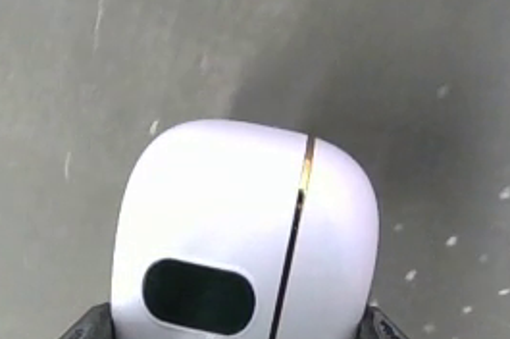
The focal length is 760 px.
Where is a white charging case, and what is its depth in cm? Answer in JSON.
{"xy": [249, 222], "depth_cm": 12.1}
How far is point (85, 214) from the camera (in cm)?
18.2
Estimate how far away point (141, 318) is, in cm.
12.7
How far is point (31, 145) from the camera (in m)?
0.179
